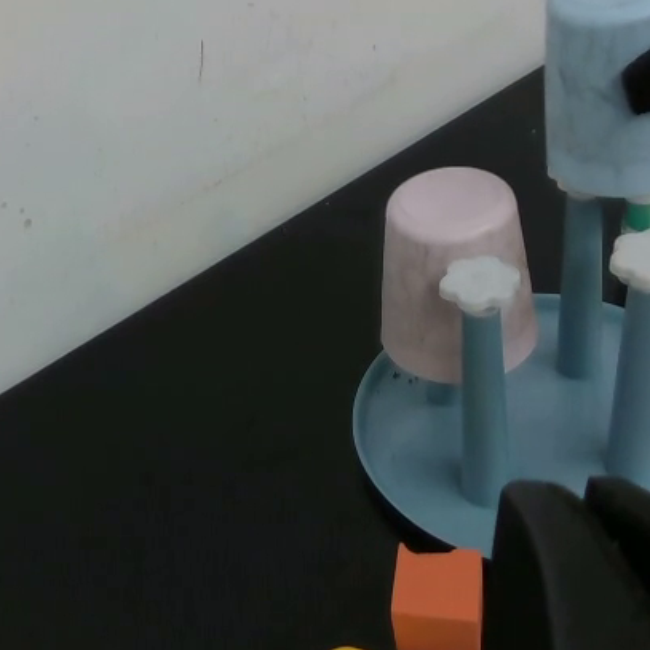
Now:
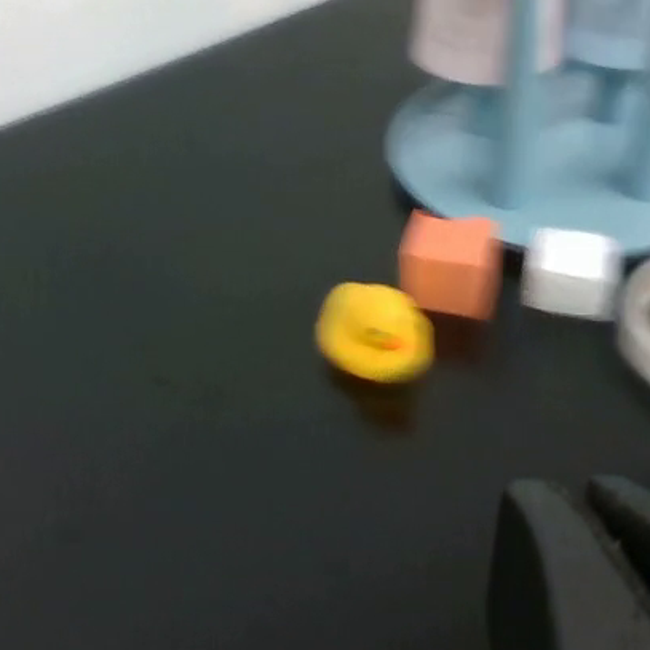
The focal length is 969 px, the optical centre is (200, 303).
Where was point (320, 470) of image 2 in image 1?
out of view
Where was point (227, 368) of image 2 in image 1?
out of view
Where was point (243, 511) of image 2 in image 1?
out of view
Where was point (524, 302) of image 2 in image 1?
hidden
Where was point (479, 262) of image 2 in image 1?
[476, 621]
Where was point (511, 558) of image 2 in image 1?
on the gripper
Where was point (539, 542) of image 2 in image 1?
on the gripper
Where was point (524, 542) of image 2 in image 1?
on the gripper
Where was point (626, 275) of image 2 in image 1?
hidden
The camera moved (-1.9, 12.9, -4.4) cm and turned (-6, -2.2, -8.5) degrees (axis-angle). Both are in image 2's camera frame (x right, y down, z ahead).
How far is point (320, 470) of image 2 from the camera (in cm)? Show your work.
Match in image 1: out of view, so can't triangulate
Depth by eye ≈ 42.5 cm
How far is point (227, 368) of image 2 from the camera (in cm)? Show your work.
Match in image 1: out of view, so can't triangulate
Depth by eye ≈ 47.6 cm
